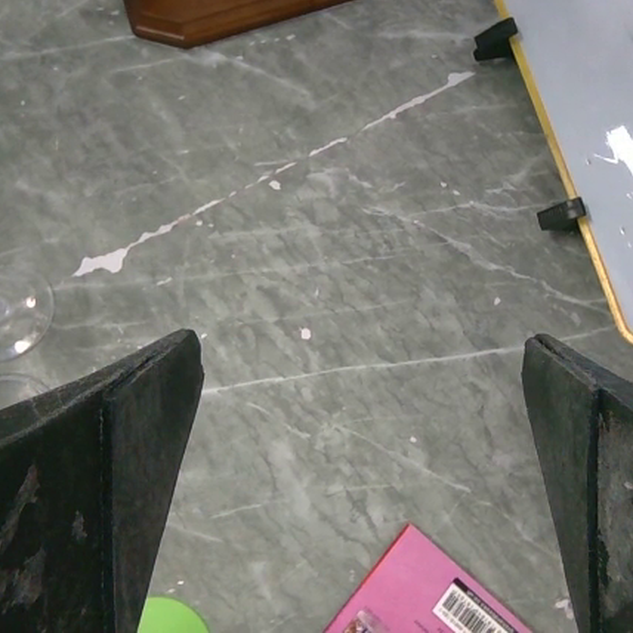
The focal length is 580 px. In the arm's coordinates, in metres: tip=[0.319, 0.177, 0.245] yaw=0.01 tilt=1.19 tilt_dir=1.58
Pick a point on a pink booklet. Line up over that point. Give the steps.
Pink booklet: at (417, 592)
Where the gripper would land: (376, 411)
Offset right in the image ≈ 0.025 m
Offset up in the image ≈ -0.103 m
Image right, in the arm's axes = (cos(yaw), sin(yaw)) = (cos(0.01), sin(0.01)) = (1.000, 0.010)
Image up, in the arm's axes = (-sin(yaw), cos(yaw)) = (-0.010, 1.000)
Move = offset right × image right + offset up × image up = 0.025 × (1.000, 0.010) + (-0.103) × (-0.010, 1.000) = (0.026, -0.103) m
New position = tip + move = (0.319, 0.177) + (0.026, -0.103) = (0.345, 0.074) m
Distance to move = √(0.026² + (-0.103)²) = 0.106 m
Lined up to begin with (within 0.02 m)? 0.106 ≥ 0.02, so no
